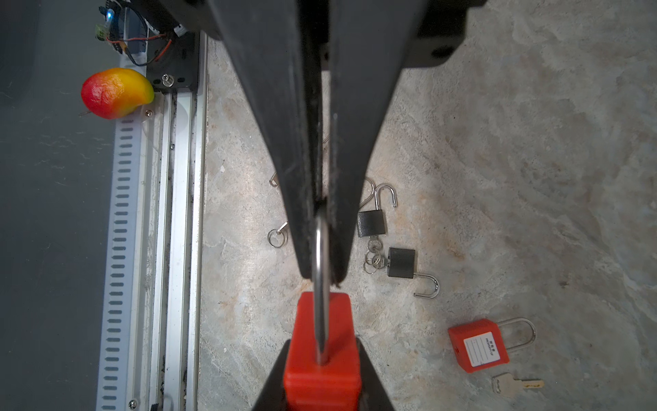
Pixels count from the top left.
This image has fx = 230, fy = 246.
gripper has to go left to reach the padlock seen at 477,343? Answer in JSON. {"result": false}
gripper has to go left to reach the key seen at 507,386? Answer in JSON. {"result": false}
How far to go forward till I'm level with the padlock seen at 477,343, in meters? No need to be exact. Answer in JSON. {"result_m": 0.10}
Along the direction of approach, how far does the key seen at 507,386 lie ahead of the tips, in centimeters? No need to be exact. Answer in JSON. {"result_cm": 9}
